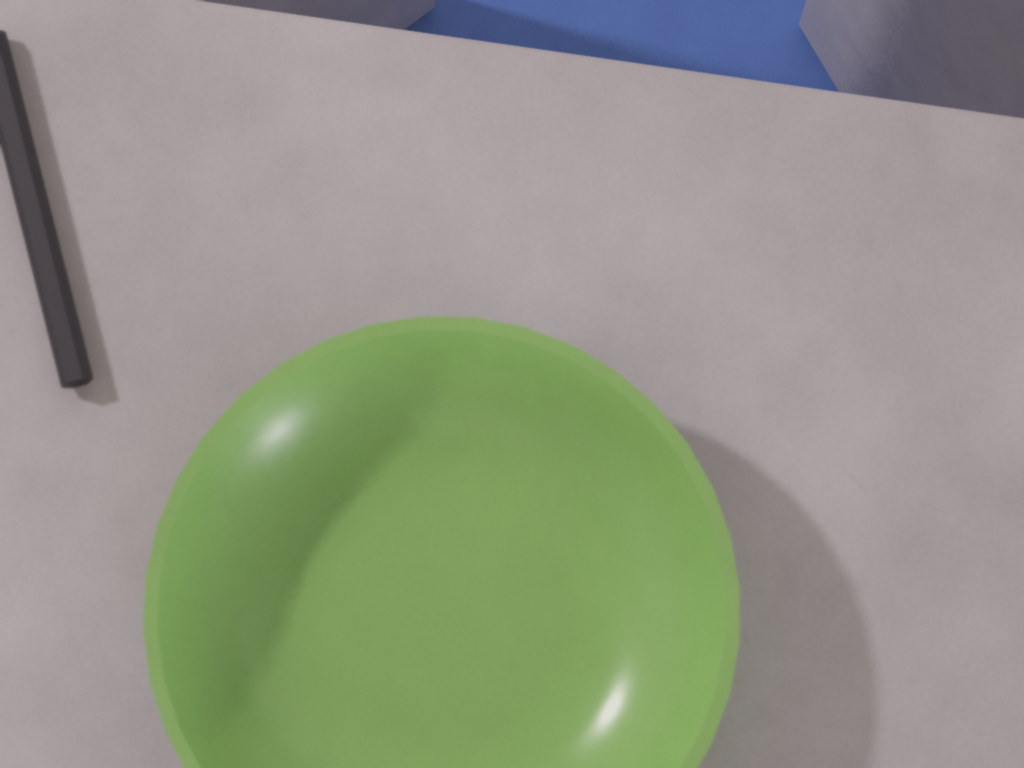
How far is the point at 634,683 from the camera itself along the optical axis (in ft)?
1.632

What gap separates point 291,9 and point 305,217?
447 mm

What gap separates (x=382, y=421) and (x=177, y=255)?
6.2 centimetres

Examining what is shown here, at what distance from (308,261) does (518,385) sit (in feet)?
0.191

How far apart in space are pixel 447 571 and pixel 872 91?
0.559 meters

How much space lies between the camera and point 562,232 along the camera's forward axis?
52.1cm

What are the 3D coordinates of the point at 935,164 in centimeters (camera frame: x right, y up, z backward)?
(9.5, 4.9, -52.2)

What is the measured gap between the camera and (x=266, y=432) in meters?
0.498

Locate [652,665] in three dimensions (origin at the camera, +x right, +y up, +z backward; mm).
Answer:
(30, -60, -496)

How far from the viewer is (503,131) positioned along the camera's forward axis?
0.525 meters

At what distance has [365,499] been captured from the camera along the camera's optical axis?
50.9 cm

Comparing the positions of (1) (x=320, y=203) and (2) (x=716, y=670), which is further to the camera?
(1) (x=320, y=203)

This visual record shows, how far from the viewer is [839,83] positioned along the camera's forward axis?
1.057 m

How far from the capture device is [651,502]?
1.633 ft

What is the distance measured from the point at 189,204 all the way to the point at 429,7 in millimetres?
564

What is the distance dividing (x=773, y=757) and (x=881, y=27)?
50.8 centimetres

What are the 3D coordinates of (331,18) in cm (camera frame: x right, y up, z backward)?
(-7.7, 15.6, -99.5)

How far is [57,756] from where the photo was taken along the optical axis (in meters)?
0.506

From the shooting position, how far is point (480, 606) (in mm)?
505
